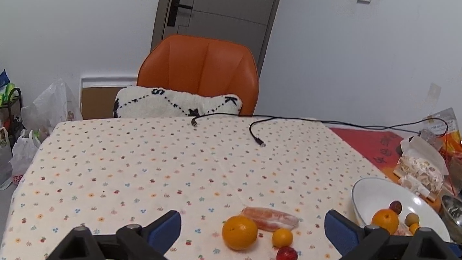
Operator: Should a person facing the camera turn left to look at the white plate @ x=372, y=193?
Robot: yes
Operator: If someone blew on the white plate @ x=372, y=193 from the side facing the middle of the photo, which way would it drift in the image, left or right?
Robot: right
